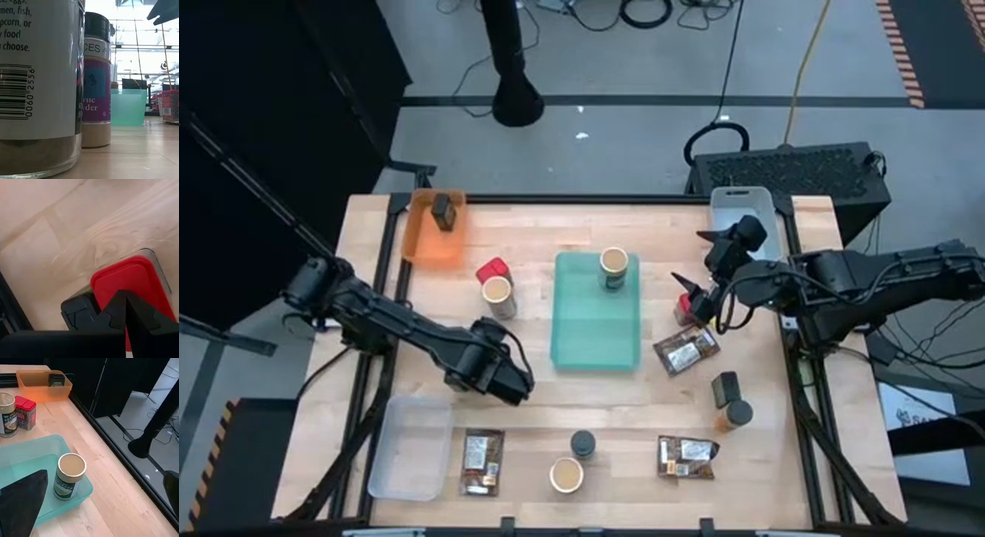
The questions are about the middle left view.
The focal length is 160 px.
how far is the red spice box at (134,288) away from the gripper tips About 1.0 centimetres straight-line.
